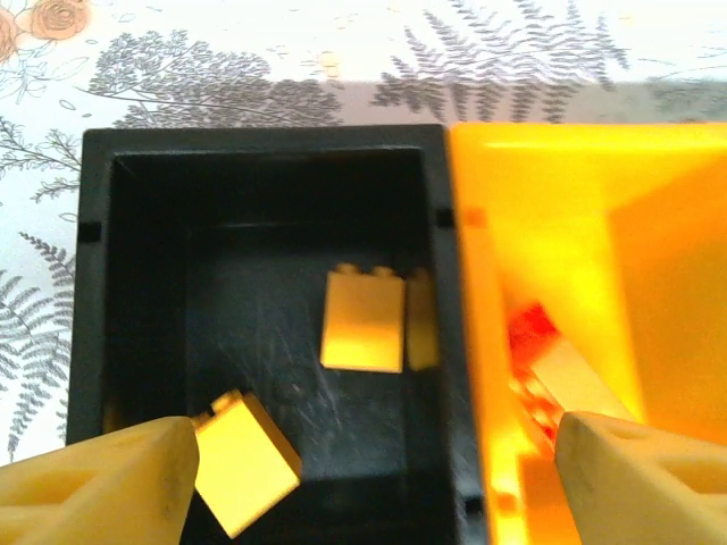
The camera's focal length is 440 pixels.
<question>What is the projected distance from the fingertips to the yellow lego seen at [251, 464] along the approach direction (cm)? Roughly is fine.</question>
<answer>About 5 cm.</answer>
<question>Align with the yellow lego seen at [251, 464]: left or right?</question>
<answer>Left.</answer>
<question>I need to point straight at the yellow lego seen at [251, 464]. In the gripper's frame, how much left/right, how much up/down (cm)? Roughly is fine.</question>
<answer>5 cm left, 7 cm down.</answer>
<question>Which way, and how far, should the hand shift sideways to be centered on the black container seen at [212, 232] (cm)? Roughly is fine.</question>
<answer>8 cm left.</answer>
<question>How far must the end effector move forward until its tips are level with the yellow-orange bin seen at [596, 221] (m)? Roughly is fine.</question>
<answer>About 0.15 m.</answer>
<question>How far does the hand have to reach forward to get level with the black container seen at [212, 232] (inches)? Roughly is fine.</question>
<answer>About 5 in.</answer>
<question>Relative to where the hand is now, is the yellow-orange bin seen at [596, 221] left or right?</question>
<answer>Right.</answer>
